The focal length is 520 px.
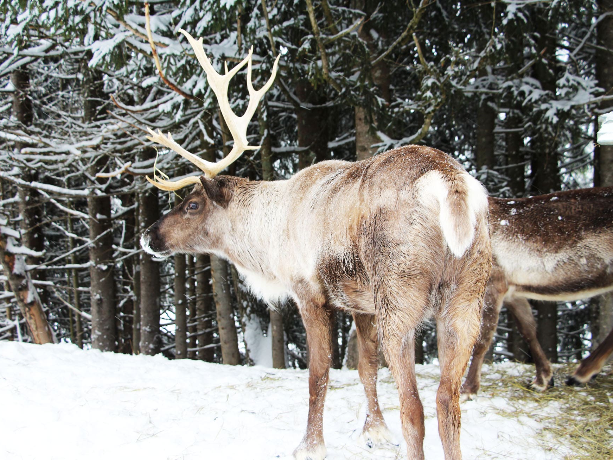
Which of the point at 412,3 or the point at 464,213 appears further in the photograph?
the point at 412,3

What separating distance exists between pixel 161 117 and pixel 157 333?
13.3ft

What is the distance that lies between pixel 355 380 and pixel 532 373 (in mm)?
2043

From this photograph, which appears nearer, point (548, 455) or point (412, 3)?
point (548, 455)

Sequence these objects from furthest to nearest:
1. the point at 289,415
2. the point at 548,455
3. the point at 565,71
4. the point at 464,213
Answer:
the point at 565,71, the point at 289,415, the point at 548,455, the point at 464,213

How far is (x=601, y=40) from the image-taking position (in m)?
7.83

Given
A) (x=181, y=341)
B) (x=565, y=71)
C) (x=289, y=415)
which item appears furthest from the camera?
(x=181, y=341)

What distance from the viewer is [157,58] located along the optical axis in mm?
4990

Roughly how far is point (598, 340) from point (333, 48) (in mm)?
5256

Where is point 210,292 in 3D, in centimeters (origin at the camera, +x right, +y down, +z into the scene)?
(-212, 137, 1145)

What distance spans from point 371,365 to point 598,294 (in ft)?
8.67

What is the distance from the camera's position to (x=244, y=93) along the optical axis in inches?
278

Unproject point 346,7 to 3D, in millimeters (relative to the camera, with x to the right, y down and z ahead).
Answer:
(558, -3094, 7253)

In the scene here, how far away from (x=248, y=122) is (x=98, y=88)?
6.98 meters

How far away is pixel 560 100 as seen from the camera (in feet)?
23.6

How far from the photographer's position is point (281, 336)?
862cm

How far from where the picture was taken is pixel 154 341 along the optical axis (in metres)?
9.69

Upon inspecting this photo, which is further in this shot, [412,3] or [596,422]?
[412,3]

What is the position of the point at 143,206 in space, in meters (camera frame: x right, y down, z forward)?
(-3.13, -0.46, 10.00)

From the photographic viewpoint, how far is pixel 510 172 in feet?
32.2

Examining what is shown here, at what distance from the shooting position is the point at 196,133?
7963 millimetres

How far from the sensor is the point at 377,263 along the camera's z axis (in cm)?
312

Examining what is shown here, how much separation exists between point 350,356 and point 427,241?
4684 mm
